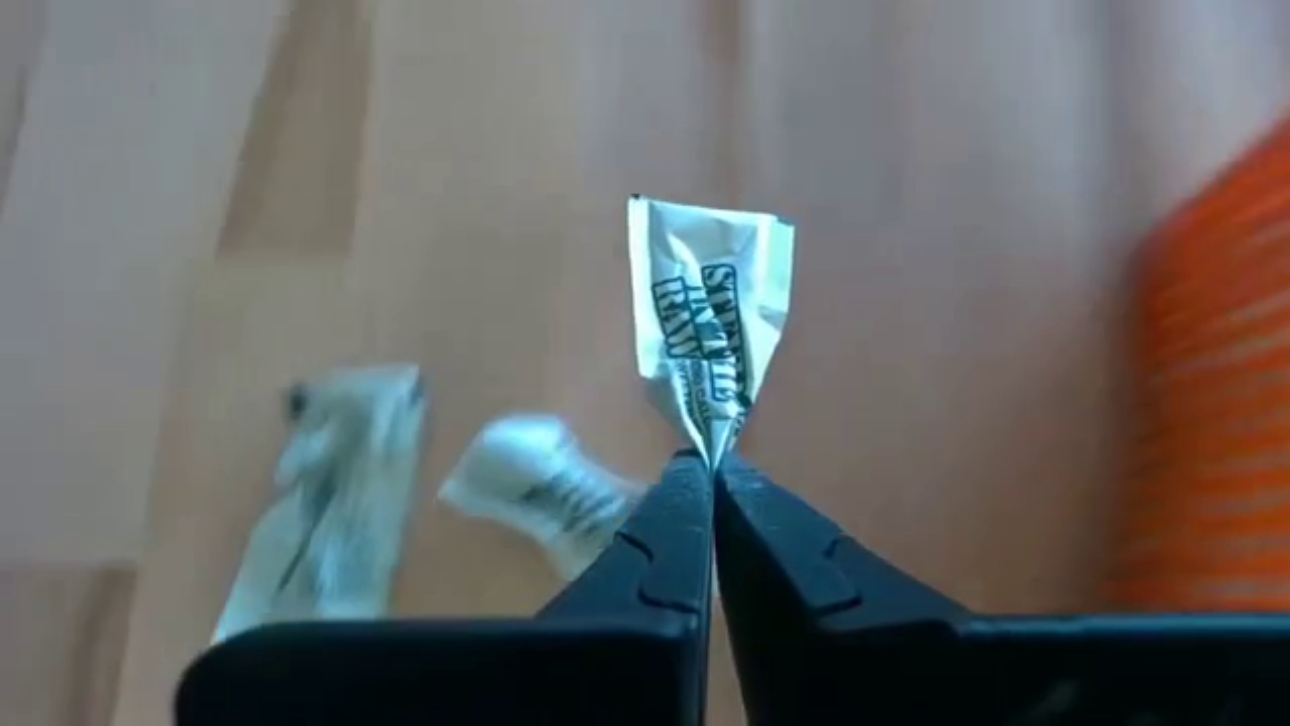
The real width of the packet @ (710, 253) is roughly 0.026 m.
In camera coordinates, the packet @ (710, 253) has a depth of 0.124 m.
